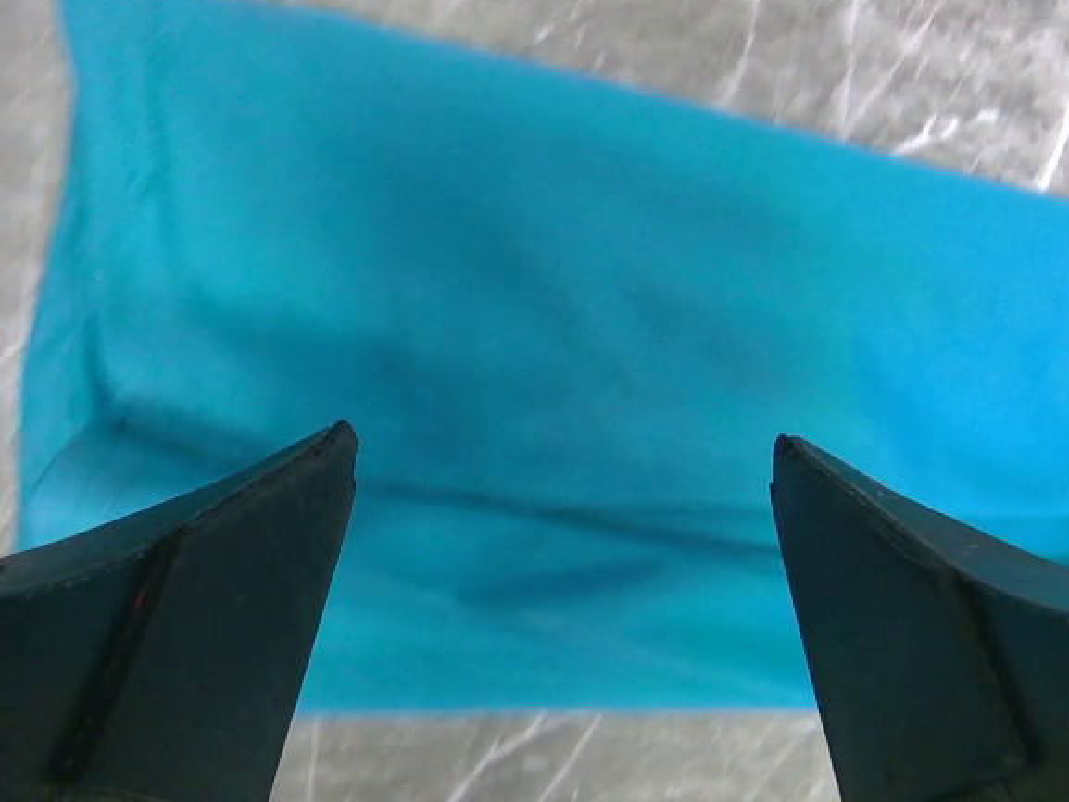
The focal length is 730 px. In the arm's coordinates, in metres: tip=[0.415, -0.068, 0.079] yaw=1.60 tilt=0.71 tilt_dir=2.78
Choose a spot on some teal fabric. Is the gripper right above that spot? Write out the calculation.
Teal fabric: pixel (565, 291)
Spot straight below the gripper: (503, 374)
Error right in the picture: about 0.019 m
Error up in the picture: about 0.023 m
Picture right, in the arm's axes = (cos(yaw), sin(yaw)) = (cos(1.60), sin(1.60)) = (-0.029, 1.000)
Picture up, in the arm's axes = (-sin(yaw), cos(yaw)) = (-1.000, -0.029)
Move = error right * picture right + error up * picture up = 0.019 * (-0.029, 1.000) + 0.023 * (-1.000, -0.029) = (-0.024, 0.018) m
New position = tip + move = (0.415, -0.068) + (-0.024, 0.018) = (0.391, -0.050) m
Length of the move = sqrt((-0.024)^2 + 0.018^2) = 0.030 m
Lined up (within 0.02 m)? 0.030 >= 0.02, so no
